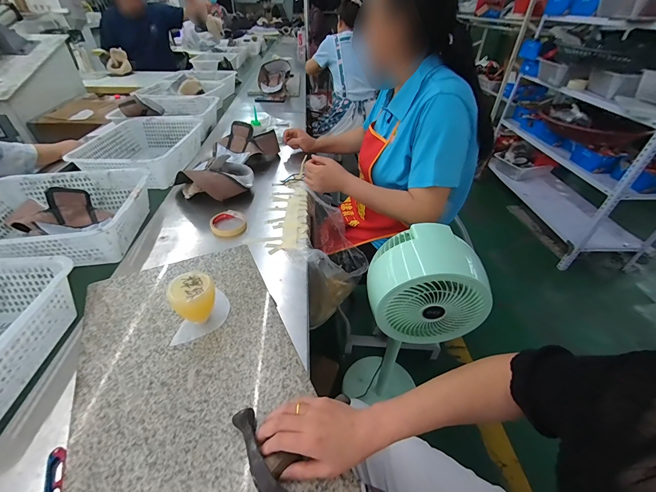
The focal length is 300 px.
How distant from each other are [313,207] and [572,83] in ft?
6.920

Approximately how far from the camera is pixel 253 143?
1005 millimetres

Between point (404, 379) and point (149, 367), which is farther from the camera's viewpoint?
point (404, 379)

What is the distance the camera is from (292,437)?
0.343m

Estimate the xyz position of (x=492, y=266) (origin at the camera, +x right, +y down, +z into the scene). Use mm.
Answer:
(806, 99, 1457)

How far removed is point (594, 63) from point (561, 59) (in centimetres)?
26.1

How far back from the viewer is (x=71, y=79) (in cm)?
174.2

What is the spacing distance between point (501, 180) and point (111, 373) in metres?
2.848

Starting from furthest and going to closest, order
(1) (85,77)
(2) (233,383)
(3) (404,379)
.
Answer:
(1) (85,77) > (3) (404,379) > (2) (233,383)

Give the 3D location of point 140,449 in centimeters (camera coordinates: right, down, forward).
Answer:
(-23.0, 25.0, 36.6)

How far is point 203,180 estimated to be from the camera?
2.521 ft

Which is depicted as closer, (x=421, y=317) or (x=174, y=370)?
(x=174, y=370)

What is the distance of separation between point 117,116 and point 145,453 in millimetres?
1318

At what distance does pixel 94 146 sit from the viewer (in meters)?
0.984

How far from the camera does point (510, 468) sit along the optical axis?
101.7cm

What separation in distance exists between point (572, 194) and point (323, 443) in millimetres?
2709

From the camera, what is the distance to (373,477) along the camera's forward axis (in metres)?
0.532

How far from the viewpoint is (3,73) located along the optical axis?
54.85 inches

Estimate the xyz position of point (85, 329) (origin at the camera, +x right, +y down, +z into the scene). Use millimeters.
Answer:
(-398, 137, 489)

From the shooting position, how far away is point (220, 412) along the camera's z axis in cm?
40.3

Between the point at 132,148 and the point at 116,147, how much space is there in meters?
0.077

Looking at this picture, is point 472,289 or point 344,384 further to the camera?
point 344,384

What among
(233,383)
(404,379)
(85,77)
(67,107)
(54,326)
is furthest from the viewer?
(85,77)
